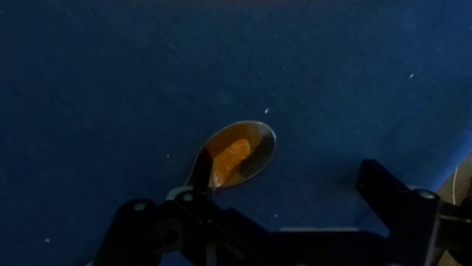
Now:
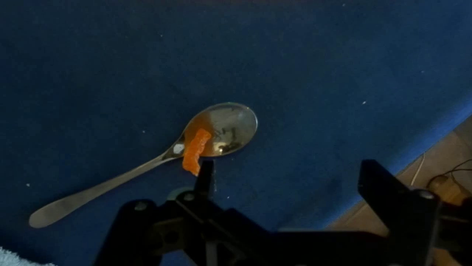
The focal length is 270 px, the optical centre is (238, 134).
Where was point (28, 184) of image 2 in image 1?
[47, 240]
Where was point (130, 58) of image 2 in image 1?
[143, 77]
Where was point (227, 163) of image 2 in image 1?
[267, 175]
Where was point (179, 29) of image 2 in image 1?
[190, 37]
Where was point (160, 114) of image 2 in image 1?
[184, 133]
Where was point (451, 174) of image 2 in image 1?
out of view
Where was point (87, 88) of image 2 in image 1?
[101, 119]
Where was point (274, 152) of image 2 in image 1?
[319, 154]
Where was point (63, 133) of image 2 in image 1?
[81, 174]
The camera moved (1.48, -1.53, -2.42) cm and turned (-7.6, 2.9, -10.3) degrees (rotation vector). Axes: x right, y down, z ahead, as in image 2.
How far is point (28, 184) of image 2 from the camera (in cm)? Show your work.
In image 1: (47, 240)
Lens distortion: small
Without the rotation = (47, 240) rotated by (7.6, -2.9, 10.3) degrees = (20, 167)
Shift in y = 167 - 184 = -17 px
Pixels from centre = 167 - 134 = 33 px
Depth = (focal length · move down - pixels from centre · move ahead) / shift = (270 · (-1.53) - 33 · (-2.42)) / (-17) = (-413.1 - (-79.86)) / (-17) = -333.24 / (-17) = 19.6 cm
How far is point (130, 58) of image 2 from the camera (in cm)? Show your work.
In image 1: (143, 77)
Lens distortion: small
Without the rotation = (143, 77) rotated by (7.6, -2.9, 10.3) degrees = (139, 18)
Shift in y = 18 - 58 = -40 px
Pixels from centre = 18 - 134 = -116 px
Depth = (focal length · move down - pixels from centre · move ahead) / shift = (270 · (-1.53) - (-116) · (-2.42)) / (-40) = (-413.1 - 280.72) / (-40) = -693.82 / (-40) = 17.3 cm
